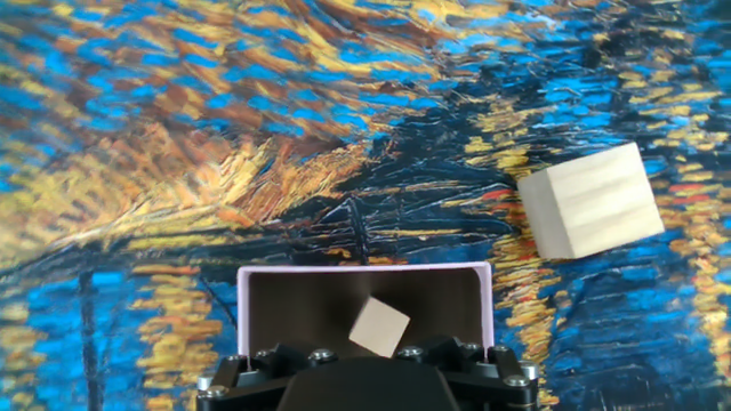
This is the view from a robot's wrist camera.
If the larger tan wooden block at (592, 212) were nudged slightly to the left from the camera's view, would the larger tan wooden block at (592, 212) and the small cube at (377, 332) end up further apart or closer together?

closer together

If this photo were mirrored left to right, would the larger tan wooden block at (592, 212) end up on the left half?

yes

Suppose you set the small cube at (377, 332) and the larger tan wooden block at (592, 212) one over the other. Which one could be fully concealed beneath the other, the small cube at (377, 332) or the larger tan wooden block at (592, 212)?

the small cube

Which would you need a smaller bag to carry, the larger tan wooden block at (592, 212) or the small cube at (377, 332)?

the small cube

